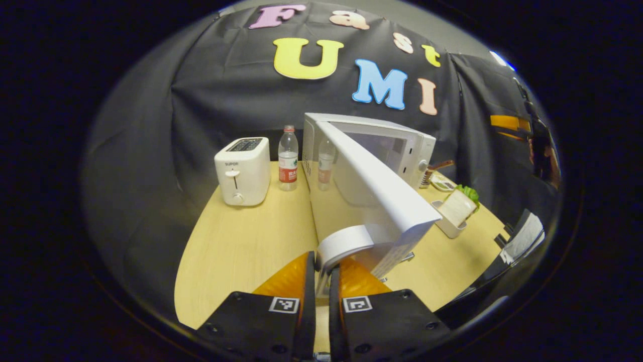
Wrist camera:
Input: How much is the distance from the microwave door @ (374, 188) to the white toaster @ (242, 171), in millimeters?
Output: Roughly 353 millimeters.
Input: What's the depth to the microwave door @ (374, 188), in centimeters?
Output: I'd estimate 11.9 centimeters.
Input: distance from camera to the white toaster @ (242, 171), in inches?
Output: Roughly 14.7 inches from the viewpoint.
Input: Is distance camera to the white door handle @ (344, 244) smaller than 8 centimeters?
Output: No
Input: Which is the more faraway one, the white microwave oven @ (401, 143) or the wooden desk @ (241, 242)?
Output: I think the white microwave oven.
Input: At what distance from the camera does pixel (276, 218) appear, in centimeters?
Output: I'd say 42.0 centimeters.
